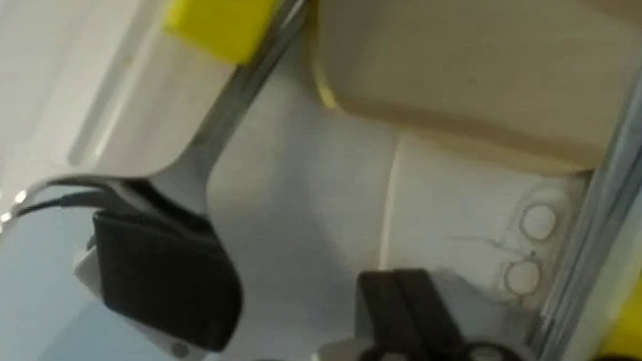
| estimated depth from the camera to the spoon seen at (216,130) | 165 mm |
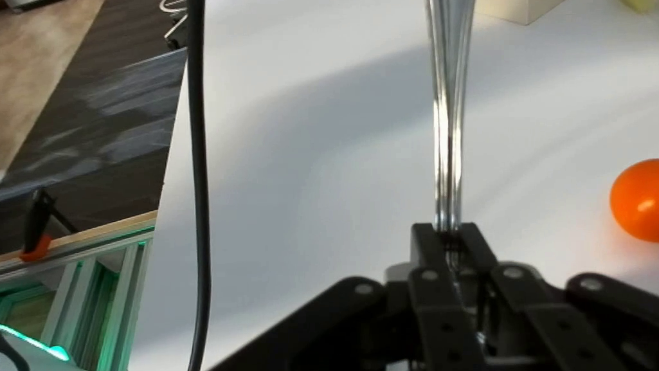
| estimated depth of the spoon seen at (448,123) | 150 mm |
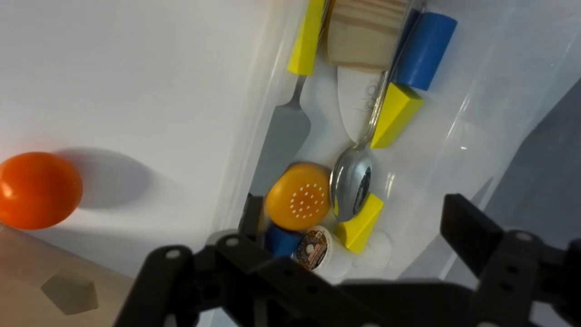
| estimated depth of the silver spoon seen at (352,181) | 344 mm |
